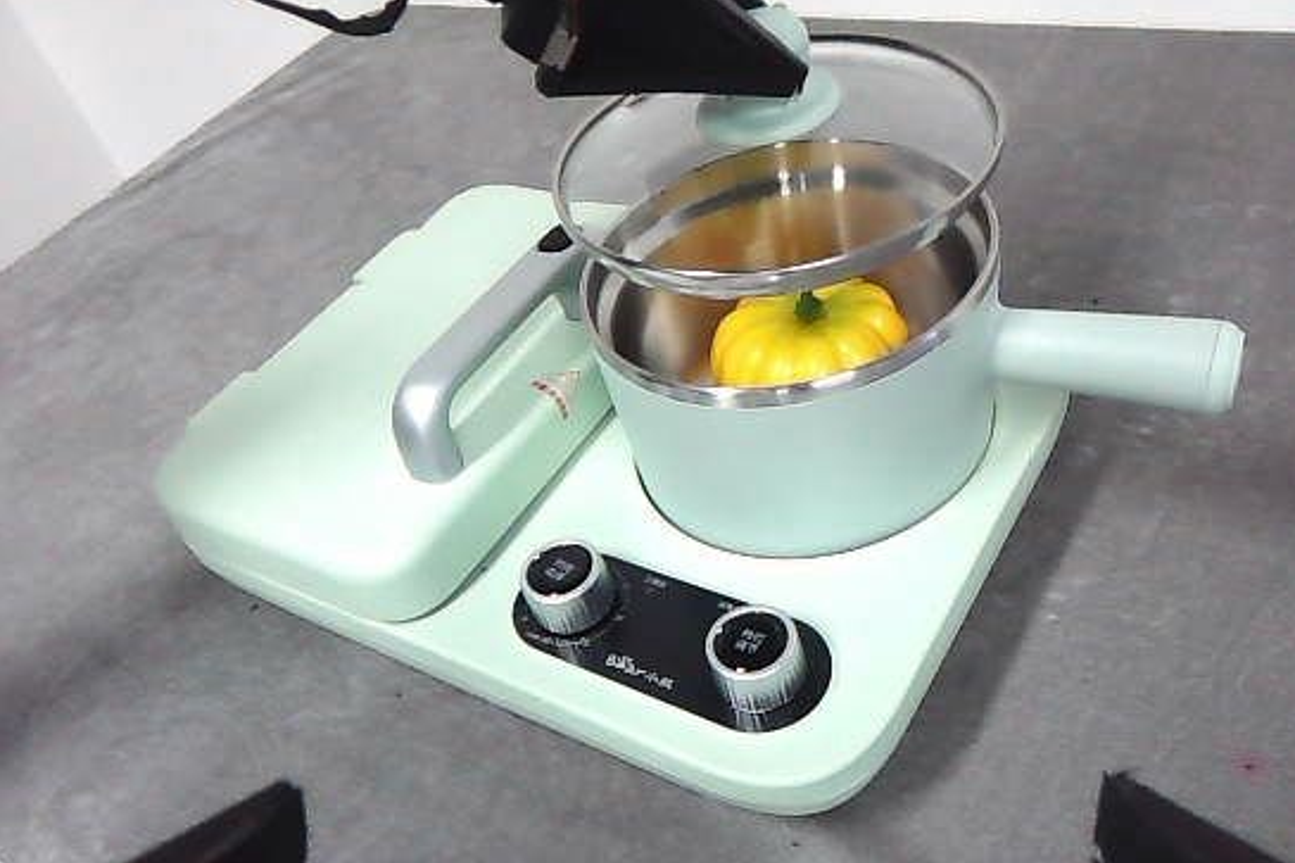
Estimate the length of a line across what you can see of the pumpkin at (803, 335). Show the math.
Real size ≈ 7.9 cm
Opposite edges: (711, 352), (903, 317)
Size in the image = √((903 - 711)² + (352 - 317)²) = 195 px
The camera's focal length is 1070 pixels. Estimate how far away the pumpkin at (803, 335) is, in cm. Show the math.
Depth = focal length · real size / size in the image = 1070 · 7.9 / 195 = 43.3 cm
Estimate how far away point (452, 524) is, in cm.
43.2
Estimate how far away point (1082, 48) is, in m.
0.730
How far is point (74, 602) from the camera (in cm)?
57.1
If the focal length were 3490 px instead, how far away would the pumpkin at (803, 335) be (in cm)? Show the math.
Depth = focal length · real size / size in the image = 3490 · 7.9 / 195 = 141.4 cm
